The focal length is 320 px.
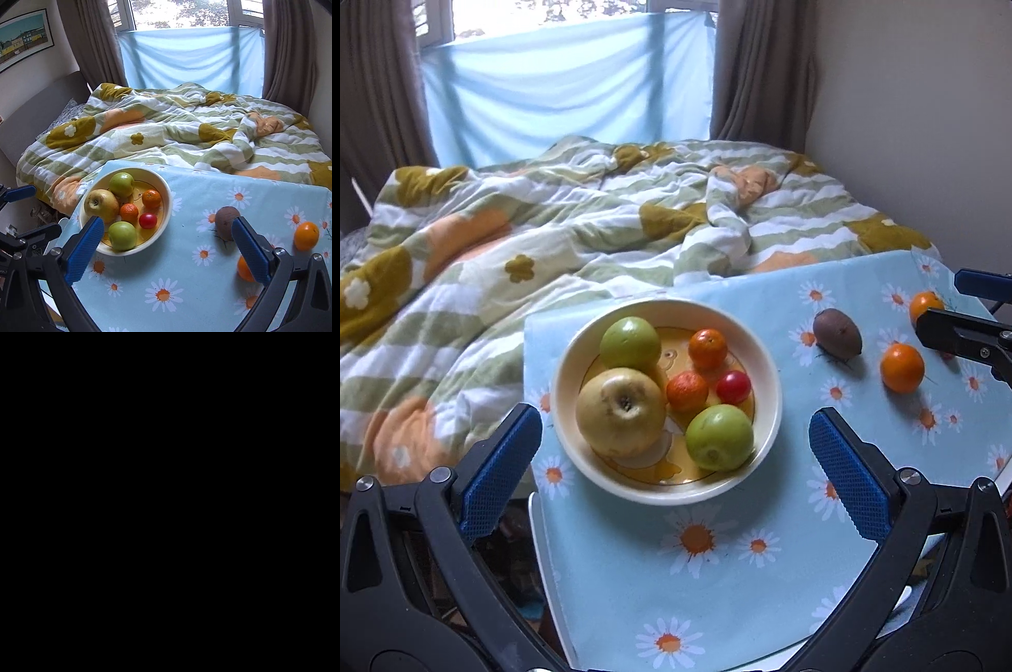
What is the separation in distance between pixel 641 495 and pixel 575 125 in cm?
146.3

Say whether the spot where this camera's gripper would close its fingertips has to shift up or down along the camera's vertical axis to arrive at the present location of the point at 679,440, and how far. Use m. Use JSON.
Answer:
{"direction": "down", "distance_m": 0.065}

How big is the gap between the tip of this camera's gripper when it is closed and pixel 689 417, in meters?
0.15

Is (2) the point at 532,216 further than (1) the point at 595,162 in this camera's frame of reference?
No

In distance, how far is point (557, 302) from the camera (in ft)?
1.91

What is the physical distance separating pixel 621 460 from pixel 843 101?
142.2 centimetres

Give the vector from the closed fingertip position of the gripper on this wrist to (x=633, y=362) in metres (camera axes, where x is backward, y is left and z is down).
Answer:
(-0.139, 0.037, -0.003)

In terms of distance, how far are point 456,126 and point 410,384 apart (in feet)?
3.92

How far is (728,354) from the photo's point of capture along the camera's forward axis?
1.045 ft

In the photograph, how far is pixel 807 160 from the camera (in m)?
1.07

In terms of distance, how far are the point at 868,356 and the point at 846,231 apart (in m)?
0.52

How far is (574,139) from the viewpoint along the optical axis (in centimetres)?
104.0

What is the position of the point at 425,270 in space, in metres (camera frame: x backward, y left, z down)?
(-0.564, 0.585, -0.140)

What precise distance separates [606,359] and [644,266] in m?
0.43

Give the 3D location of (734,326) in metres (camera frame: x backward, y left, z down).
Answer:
(-0.309, -0.057, -0.010)

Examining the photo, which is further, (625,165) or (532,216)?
(625,165)

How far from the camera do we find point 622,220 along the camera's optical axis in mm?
700

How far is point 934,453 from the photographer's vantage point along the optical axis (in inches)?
9.85

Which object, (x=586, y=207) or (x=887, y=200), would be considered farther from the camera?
(x=887, y=200)

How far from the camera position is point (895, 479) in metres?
0.06

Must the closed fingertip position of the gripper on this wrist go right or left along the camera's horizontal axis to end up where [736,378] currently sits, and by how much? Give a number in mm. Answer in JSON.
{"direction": "right", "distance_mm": 52}

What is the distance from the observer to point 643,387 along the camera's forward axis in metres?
0.23

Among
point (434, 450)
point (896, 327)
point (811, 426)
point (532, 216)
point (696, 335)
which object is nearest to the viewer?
point (811, 426)

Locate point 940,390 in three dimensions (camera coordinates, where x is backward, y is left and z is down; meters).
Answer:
(-0.298, -0.336, 0.076)

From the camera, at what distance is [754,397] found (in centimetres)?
28.9

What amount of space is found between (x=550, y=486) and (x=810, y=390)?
0.872 feet

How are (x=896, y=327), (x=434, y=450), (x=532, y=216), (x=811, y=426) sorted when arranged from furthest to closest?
1. (x=532, y=216)
2. (x=434, y=450)
3. (x=896, y=327)
4. (x=811, y=426)
